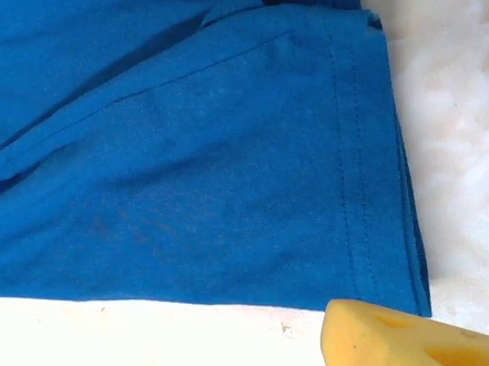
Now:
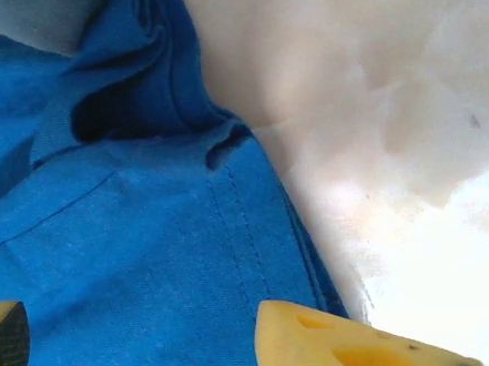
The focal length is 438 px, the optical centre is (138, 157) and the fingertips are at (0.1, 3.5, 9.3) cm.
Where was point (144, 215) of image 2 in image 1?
[275, 86]
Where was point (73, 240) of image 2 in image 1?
[216, 91]
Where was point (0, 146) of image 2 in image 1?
[157, 25]
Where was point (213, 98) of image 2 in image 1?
[362, 4]
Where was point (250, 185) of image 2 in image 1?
[367, 76]
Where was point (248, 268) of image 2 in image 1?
[348, 139]
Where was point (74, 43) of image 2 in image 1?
out of view
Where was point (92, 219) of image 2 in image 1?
[240, 74]
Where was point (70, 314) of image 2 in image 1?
[174, 168]
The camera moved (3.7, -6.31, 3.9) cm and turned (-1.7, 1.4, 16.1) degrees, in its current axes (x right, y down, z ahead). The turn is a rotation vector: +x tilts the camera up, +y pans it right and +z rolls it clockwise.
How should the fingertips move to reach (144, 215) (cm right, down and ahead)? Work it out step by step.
Same point in image 1: (275, 86)
Lens distortion: small
Corrected for the turn = (275, 86) rotated by (1.7, -1.4, -16.1) degrees = (238, 39)
Disparity in y = 39 − 215 = -176 px
Pixels from centre = 39 − 157 = -118 px
Depth = (focal length × move down − pixels from centre × move ahead) / disparity = (438 × (-6.31) − (-118) × 3.9) / (-176) = (-2763.78 − (-460.2)) / (-176) = -2303.58 / (-176) = 13.1 cm
Right of the camera = (x − centre x) × depth / focal length = (144 − 138) × 13.1 / 438 = 0.2 cm
Down from the camera = (y − centre y) × depth / focal length = (215 − 157) × 13.1 / 438 = 1.7 cm
Offset = (right, down, depth) − fingertips = (0.2, 1.7, 13.1) − (0.1, 3.5, 9.3) = (0.1, -1.8, 3.8) cm
Between the fingers? no
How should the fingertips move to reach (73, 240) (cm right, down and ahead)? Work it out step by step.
Same point in image 1: (216, 91)
Lens distortion: small
Corrected for the turn = (216, 91) rotated by (1.7, -1.4, -16.1) degrees = (182, 60)
Disparity in y = 60 − 240 = -180 px
Pixels from centre = 60 − 157 = -97 px
Depth = (focal length × move down − pixels from centre × move ahead) / disparity = (438 × (-6.31) − (-97) × 3.9) / (-180) = (-2763.78 − (-378.3)) / (-180) = -2385.48 / (-180) = 13.3 cm
Right of the camera = (x − centre x) × depth / focal length = (73 − 138) × 13.3 / 438 = -2.0 cm
Down from the camera = (y − centre y) × depth / focal length = (240 − 157) × 13.3 / 438 = 2.5 cm
Offset = (right, down, depth) − fingertips = (-2.0, 2.5, 13.3) − (0.1, 3.5, 9.3) = (-2.1, -1.0, 4.0) cm
Between the fingers? no
